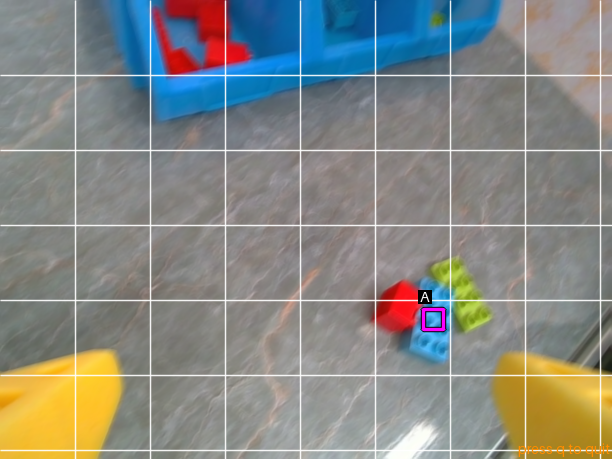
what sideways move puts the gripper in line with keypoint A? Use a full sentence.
The off-center distance of keypoint A from the gripper centerline is 4.1 in right.
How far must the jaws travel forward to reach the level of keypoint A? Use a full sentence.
The gripper's remaining advance to be level with keypoint A is 6.9 in.
